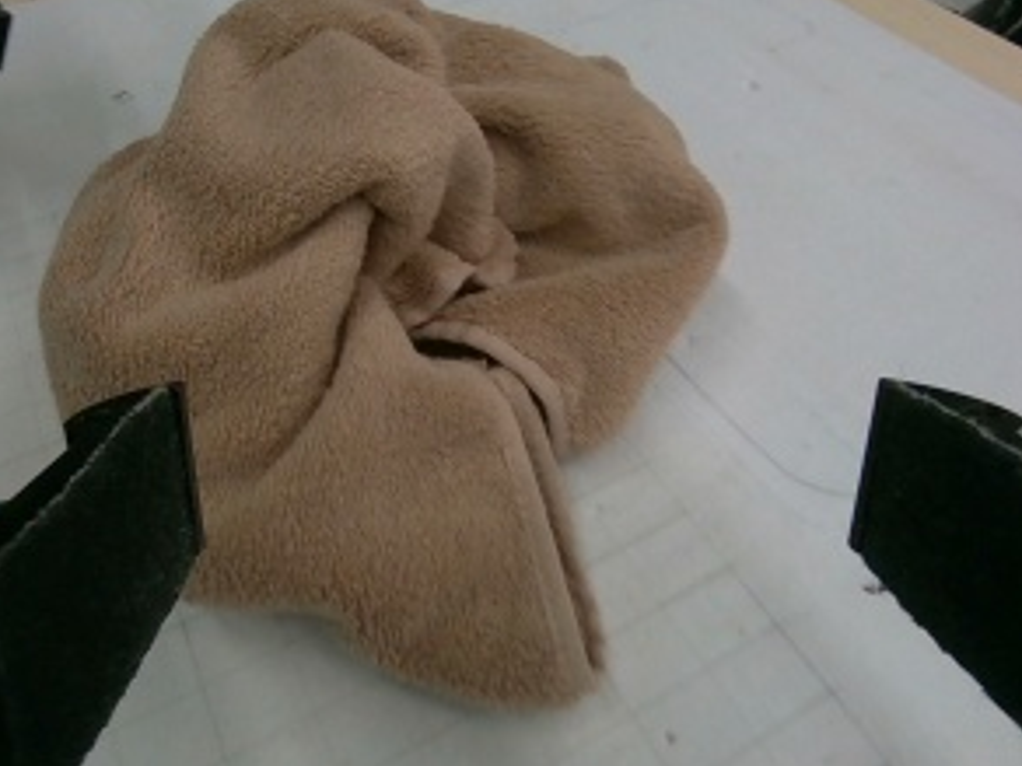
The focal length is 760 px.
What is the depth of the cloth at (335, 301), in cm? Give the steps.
Physical span ~ 17.4 cm
Edges: (75, 204), (628, 411)
Span in the image = sqrt((628 - 75)**2 + (411 - 204)**2) = 590 px
Distance = focal length * physical span / span in the image = 760 * 17.4 / 590 = 22.4 cm
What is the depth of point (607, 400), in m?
0.221
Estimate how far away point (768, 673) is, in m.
0.191
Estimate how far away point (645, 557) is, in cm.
20.9
